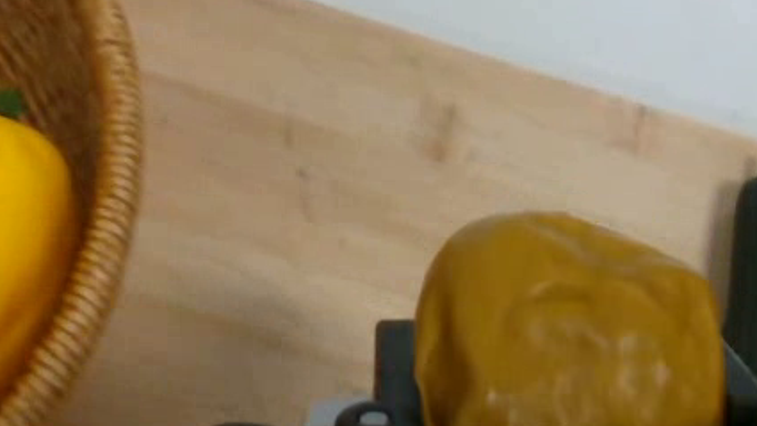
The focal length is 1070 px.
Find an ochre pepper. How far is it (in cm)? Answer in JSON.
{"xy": [572, 368], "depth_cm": 15.3}
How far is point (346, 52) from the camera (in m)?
0.368
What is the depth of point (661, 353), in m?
0.155
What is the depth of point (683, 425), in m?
0.152
